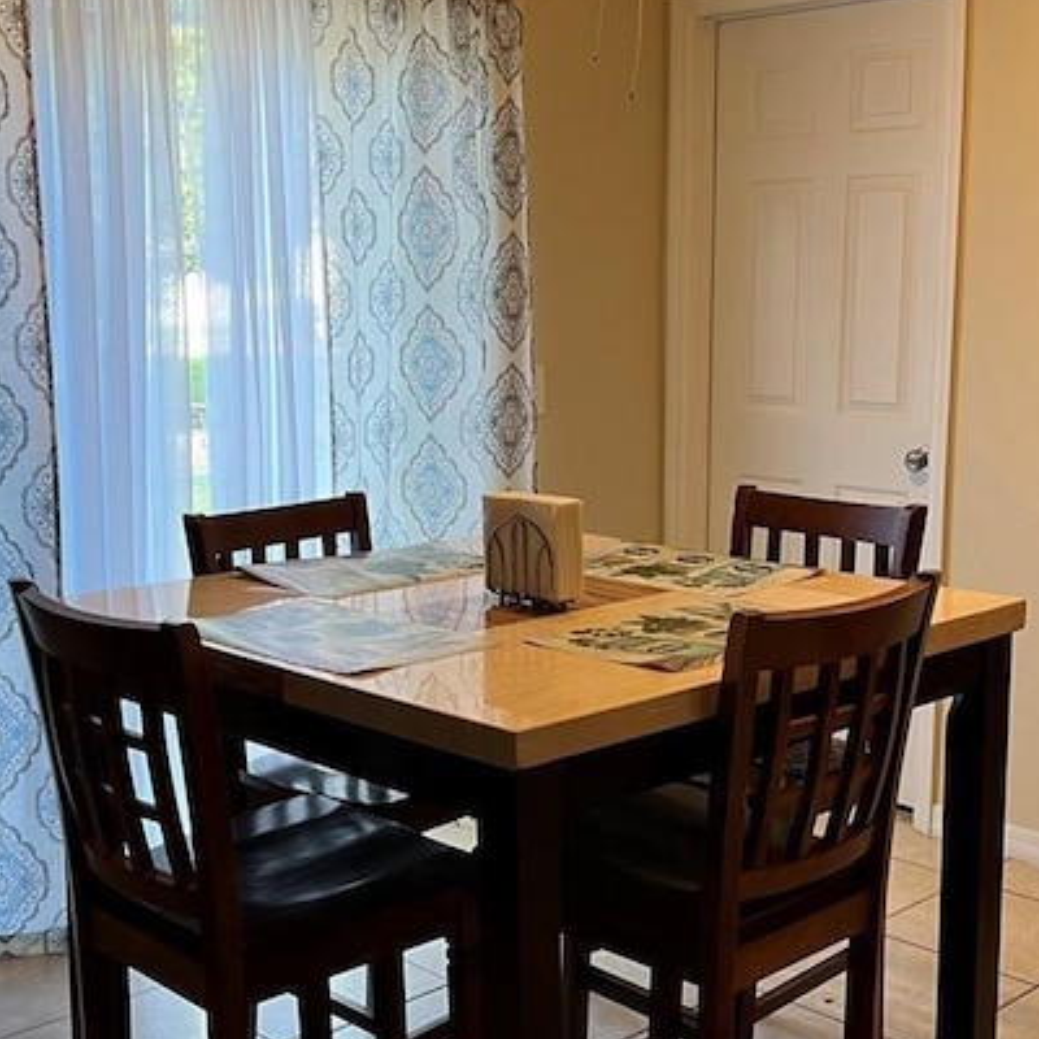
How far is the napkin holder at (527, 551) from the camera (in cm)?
238.3
